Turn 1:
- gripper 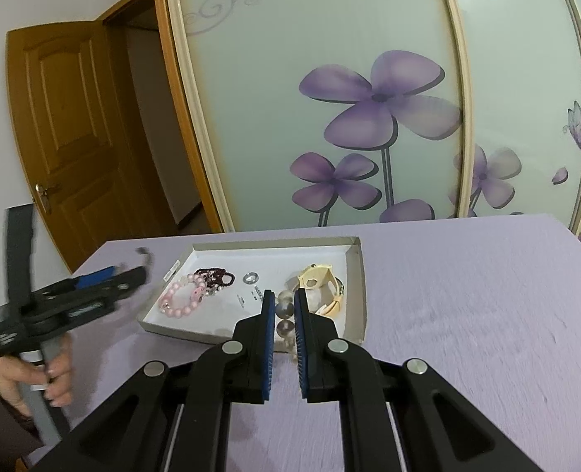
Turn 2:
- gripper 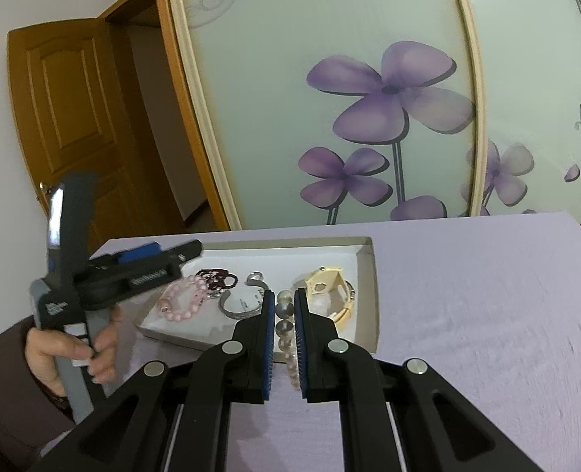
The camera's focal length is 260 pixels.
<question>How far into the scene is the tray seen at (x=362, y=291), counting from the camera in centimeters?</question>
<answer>29.6</answer>
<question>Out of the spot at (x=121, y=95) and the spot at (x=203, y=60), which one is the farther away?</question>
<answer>spot at (x=121, y=95)</answer>
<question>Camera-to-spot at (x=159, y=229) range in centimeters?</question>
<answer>170.9</answer>
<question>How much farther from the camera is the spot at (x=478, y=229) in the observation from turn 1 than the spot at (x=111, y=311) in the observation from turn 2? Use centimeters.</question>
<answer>20.4</answer>
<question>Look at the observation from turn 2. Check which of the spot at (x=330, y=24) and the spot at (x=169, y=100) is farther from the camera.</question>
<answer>spot at (x=169, y=100)</answer>
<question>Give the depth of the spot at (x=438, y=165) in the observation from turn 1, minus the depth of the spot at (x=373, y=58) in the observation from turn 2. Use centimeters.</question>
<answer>14.8</answer>
